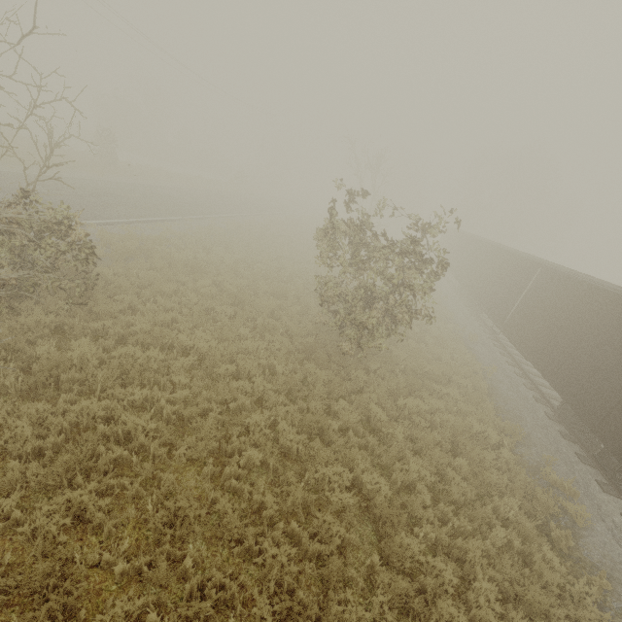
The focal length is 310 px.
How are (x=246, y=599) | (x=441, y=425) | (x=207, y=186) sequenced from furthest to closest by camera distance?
(x=207, y=186), (x=441, y=425), (x=246, y=599)

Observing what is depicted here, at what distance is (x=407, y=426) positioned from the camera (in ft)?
30.5

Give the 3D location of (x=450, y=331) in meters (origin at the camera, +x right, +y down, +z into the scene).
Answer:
(8.14, 1.22, 18.16)

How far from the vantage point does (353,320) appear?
33.7 feet

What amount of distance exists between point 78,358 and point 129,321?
7.08 feet

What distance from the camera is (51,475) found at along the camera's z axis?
4648 mm

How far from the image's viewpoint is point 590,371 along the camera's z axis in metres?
9.80

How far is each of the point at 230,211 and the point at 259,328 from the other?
19878 mm

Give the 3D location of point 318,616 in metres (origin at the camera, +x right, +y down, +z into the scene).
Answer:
(0.10, 4.40, 4.47)

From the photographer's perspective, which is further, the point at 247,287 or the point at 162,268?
the point at 247,287

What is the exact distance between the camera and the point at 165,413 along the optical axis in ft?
21.0

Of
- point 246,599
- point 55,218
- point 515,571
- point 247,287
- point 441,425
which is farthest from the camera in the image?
point 247,287

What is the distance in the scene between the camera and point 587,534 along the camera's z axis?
280 inches

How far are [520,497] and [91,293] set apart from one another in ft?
43.2

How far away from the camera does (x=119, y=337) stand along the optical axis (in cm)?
826

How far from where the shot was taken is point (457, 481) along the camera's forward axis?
725cm

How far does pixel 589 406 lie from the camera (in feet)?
30.6

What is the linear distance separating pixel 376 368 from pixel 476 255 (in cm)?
1802

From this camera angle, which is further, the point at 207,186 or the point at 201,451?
the point at 207,186

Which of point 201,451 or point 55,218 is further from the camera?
point 55,218

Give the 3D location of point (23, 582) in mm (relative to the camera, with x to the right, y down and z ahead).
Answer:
(-3192, 3020, 3457)

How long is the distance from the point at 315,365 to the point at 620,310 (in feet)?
31.6
